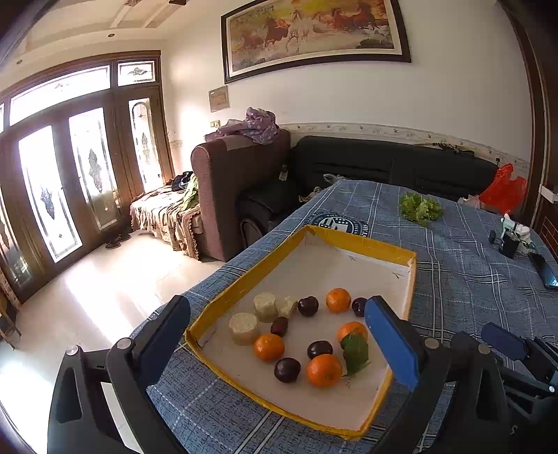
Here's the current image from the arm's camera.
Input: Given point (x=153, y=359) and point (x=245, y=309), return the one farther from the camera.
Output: point (x=245, y=309)
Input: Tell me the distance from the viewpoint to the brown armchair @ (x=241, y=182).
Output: 147.3 cm
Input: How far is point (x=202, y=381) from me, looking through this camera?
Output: 19.2 cm
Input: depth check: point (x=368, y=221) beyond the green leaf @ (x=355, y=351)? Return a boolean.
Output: true
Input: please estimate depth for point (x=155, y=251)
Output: 191.7 cm
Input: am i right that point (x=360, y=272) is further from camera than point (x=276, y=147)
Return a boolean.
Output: false
